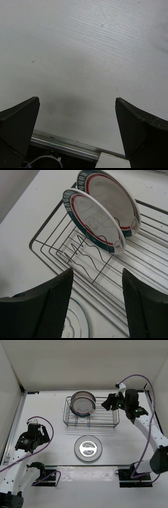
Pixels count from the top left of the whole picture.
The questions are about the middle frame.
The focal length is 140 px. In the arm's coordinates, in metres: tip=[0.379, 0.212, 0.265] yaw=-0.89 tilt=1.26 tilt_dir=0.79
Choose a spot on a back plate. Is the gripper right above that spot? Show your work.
Back plate: pixel (113, 194)
Where the gripper would land: (129, 292)
Gap right in the picture ~ -0.005 m
Gap up in the picture ~ 0.210 m
Picture right, in the arm's axes = (cos(yaw), sin(yaw)) = (cos(-0.89), sin(-0.89)) = (0.629, -0.777)
Picture up, in the arm's axes = (-sin(yaw), cos(yaw)) = (0.777, 0.629)
Move = gap right * picture right + gap up * picture up = -0.005 * (0.629, -0.777) + 0.210 * (0.777, 0.629) = (0.160, 0.136) m
Target = tip + move = (0.379, 0.212) + (0.160, 0.136) = (0.539, 0.348) m
Length of the move = sqrt(0.160**2 + 0.136**2) = 0.210 m
Lined up (within 0.02 m)? 0.210 >= 0.02, so no
